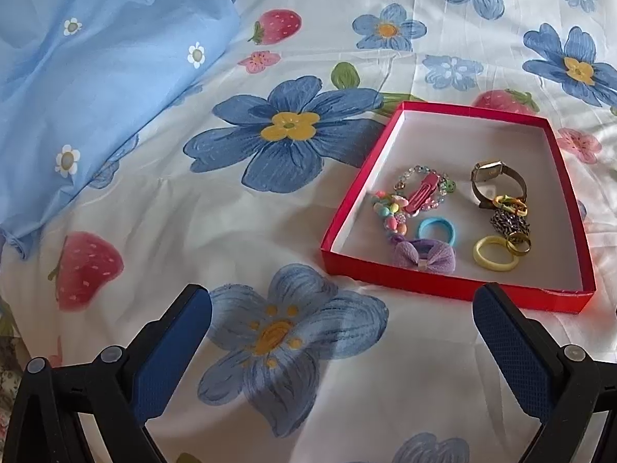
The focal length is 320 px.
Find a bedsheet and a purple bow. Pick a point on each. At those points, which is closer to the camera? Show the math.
Bedsheet: pixel (329, 395), depth ≈ 15.5 cm
Purple bow: pixel (415, 255), depth ≈ 23.8 cm
Compare the depths: 15.5 < 23.8
Closer: bedsheet
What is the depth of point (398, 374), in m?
0.163
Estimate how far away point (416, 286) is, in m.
0.218
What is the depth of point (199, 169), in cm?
36.6
